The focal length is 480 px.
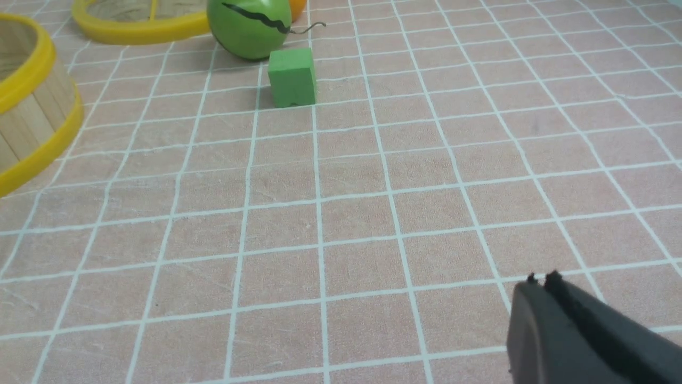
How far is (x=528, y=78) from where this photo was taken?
0.413 meters

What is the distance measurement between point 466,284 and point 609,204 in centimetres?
11.2

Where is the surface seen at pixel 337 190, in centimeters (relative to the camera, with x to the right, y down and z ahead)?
(-1.0, -0.7, 32.9)

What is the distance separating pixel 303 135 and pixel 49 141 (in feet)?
0.638

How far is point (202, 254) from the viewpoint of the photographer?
29.6 centimetres

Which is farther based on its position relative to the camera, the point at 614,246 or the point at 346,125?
the point at 346,125

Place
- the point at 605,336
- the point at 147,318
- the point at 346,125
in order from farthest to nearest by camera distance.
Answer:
the point at 346,125 > the point at 147,318 > the point at 605,336

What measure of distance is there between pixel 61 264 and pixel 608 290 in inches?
12.47

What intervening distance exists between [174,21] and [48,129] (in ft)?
0.654

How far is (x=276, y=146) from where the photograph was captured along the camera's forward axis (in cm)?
37.0

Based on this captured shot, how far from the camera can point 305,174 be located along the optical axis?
1.129ft

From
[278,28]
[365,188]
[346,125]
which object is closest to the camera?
[365,188]

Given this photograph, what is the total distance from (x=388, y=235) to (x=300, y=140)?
120mm

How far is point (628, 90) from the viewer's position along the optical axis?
1.275ft

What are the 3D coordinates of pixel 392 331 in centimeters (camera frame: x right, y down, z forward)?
(2.1, 6.7, 24.9)

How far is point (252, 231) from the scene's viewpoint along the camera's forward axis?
12.07 inches

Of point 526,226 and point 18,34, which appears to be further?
point 18,34

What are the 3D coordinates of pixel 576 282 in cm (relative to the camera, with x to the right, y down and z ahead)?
(12.2, 4.4, 26.3)

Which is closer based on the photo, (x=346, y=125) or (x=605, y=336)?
(x=605, y=336)

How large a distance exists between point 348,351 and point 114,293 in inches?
5.55

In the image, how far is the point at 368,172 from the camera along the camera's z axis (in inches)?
13.43

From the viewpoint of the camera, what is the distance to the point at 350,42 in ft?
1.597

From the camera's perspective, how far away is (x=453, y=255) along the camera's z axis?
11.11 inches
